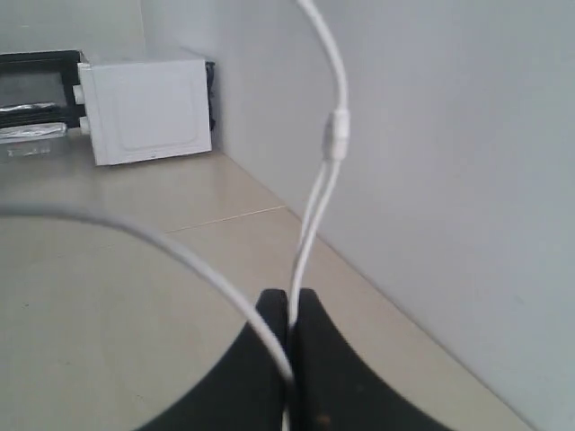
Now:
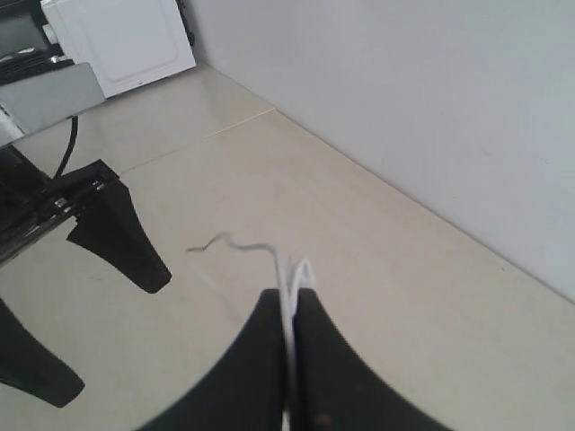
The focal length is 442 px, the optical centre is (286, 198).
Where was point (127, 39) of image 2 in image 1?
[151, 113]
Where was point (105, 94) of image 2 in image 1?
[115, 160]
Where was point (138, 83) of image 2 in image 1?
[151, 156]
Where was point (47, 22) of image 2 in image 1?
[78, 83]
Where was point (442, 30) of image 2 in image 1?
[487, 169]
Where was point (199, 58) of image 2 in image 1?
[216, 145]
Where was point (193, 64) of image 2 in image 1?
[209, 148]
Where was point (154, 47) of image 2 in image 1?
[175, 126]
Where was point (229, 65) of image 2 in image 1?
[245, 157]
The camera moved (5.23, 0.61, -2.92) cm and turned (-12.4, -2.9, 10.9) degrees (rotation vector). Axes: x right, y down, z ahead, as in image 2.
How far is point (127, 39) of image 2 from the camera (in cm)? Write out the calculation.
Same point in image 1: (151, 113)
Lens distortion: small
Without the rotation = (151, 113) rotated by (12.4, 2.9, -10.9) degrees = (144, 38)
Disparity in x = 144 - 127 = 17 px
Pixels from centre = 144 - 286 = -142 px
Depth = (focal length × move right - pixels from centre × move ahead) / disparity = (442 × 5.23 - (-142) × (-2.92)) / 17 = (2311.66 - 414.64) / 17 = 1897.02 / 17 = 111.6 cm
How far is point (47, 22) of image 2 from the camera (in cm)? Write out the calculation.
Same point in image 1: (78, 83)
Lens distortion: small
Without the rotation = (78, 83) rotated by (12.4, 2.9, -10.9) degrees = (63, 21)
Disparity in x = 63 - 47 = 16 px
Pixels from centre = 63 - 286 = -223 px
Depth = (focal length × move right - pixels from centre × move ahead) / disparity = (442 × 5.23 - (-223) × (-2.92)) / 16 = (2311.66 - 651.16) / 16 = 1660.5 / 16 = 103.8 cm
